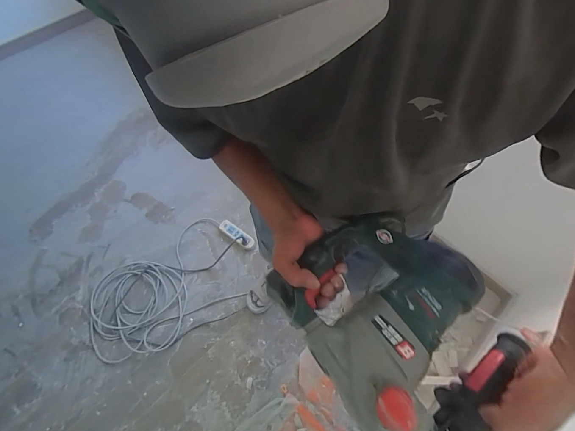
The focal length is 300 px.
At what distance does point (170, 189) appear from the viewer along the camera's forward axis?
1.566 m

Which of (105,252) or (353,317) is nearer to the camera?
(353,317)

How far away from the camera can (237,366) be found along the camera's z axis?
118.8 centimetres

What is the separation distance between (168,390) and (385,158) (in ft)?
4.120

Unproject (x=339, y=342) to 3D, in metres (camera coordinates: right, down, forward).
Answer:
(0.061, 0.149, 0.349)

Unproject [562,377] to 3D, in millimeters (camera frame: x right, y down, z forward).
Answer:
(270, 159, 291)

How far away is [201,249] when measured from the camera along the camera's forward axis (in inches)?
56.01

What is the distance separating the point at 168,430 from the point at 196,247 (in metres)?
0.718

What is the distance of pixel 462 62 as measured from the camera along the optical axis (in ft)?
0.604

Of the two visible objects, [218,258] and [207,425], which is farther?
[218,258]

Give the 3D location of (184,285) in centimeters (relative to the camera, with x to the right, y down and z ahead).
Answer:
(-45.9, 31.6, 133.1)

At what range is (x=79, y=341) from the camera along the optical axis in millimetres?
1215

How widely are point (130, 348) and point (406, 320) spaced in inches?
47.88

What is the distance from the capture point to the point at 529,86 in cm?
18.1

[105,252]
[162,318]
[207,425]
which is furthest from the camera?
[105,252]

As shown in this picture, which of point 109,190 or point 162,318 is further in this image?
point 109,190

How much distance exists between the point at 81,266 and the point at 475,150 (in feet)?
5.239

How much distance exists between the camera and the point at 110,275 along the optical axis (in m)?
1.354

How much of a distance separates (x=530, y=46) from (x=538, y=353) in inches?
13.16

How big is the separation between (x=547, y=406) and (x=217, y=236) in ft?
4.283

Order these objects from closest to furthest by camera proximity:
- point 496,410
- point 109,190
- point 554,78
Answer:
1. point 554,78
2. point 496,410
3. point 109,190

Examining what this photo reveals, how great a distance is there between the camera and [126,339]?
47.79 inches

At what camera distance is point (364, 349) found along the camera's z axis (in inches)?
13.45
